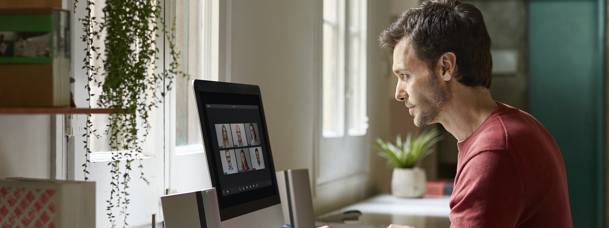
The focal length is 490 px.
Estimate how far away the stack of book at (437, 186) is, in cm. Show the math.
Opposite edges: (426, 186), (453, 187)
Physical span ~ 20.6 cm
Span in pixels = sqrt((453 - 426)**2 + (187 - 186)**2) = 27 px
Distance = focal length * physical span / span in pixels = 490 * 20.6 / 27 = 373.9 cm
